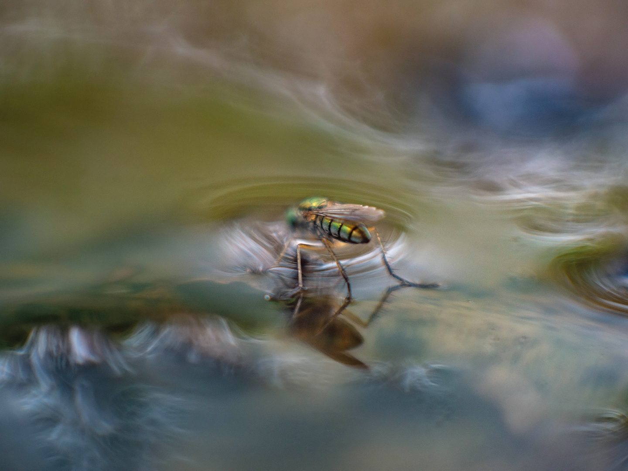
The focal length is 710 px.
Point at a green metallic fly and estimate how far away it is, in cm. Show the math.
Position in the image: (342, 230)
Edge pixels: (299, 205), (437, 287)
Size in the image = sqrt((437 - 299)**2 + (287 - 205)**2) = 161 px
Real size ~ 1.1 cm
Distance from the camera = focal length * real size / size in the image = 710 * 1.1 / 161 = 4.9 cm
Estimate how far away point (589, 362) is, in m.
0.04
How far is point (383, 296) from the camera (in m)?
0.04
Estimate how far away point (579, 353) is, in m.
0.04
